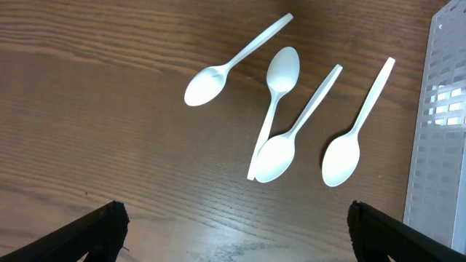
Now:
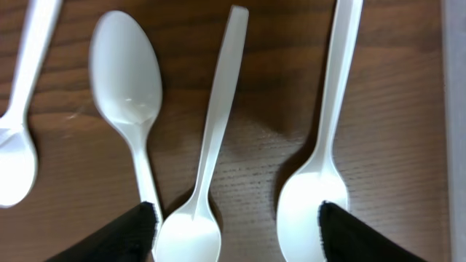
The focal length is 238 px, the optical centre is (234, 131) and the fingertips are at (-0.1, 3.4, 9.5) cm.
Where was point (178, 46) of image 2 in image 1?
[309, 69]
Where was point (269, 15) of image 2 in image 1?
[350, 72]
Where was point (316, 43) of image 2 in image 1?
[364, 89]
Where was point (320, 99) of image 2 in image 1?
[359, 110]
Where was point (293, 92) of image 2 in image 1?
[348, 104]
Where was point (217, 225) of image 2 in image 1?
[295, 150]
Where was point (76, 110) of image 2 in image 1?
[251, 76]
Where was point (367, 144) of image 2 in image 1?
[372, 138]
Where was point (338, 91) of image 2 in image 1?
[368, 109]
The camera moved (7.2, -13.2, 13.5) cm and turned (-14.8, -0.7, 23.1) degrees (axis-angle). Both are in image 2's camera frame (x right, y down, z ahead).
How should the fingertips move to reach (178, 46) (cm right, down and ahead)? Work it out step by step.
In image 1: (309, 69)
Lens distortion: small
Without the rotation = (309, 69) rotated by (14.8, 0.7, -23.1) degrees = (274, -32)
Shift in x = 274 - 178 = 96 px
Pixels from centre = 274 - 234 = 40 px
Depth = (focal length * move right - pixels from centre * move ahead) / shift = (238 * 7.2 - 40 * 13.5) / 96 = (1713.6 - 540) / 96 = 1173.6 / 96 = 12.2 cm
Right of the camera = (x - centre x) * depth / focal length = (178 - 234) * 12.2 / 238 = -2.9 cm
Down from the camera = (y - centre y) * depth / focal length = (46 - 131) * 12.2 / 238 = -4.4 cm
Offset = (right, down, depth) - fingertips = (-2.9, -4.4, 12.2) - (-0.1, 3.4, 9.5) = (-2.8, -7.8, 2.7) cm
Would closing now pinch that exact spot? no
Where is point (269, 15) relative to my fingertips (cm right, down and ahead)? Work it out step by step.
In image 1: (350, 72)
Lens distortion: small
Without the rotation = (350, 72) rotated by (14.8, 0.7, -23.1) degrees = (319, -48)
Shift in y = -48 - 15 = -63 px
Pixels from centre = -48 - 131 = -179 px
Depth = (focal length * move down - pixels from centre * move ahead) / shift = (238 * (-13.2) - (-179) * 13.5) / (-63) = (-3141.6 - (-2416.5)) / (-63) = -725.1 / (-63) = 11.5 cm
Right of the camera = (x - centre x) * depth / focal length = (269 - 234) * 11.5 / 238 = 1.7 cm
Down from the camera = (y - centre y) * depth / focal length = (15 - 131) * 11.5 / 238 = -5.6 cm
Offset = (right, down, depth) - fingertips = (1.7, -5.6, 11.5) - (-0.1, 3.4, 9.5) = (1.8, -9.0, 2.0) cm
Would closing now pinch that exact spot? no
